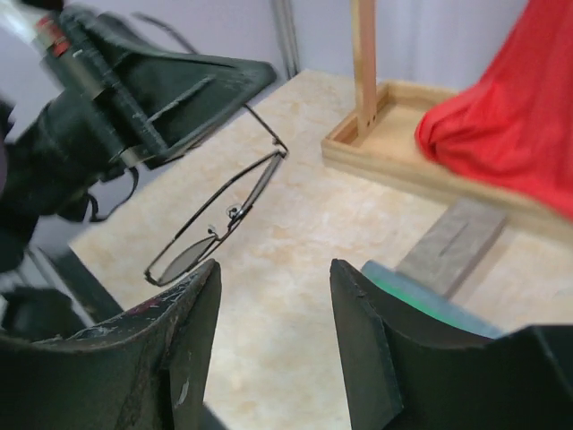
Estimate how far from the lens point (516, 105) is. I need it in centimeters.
~48.8 cm
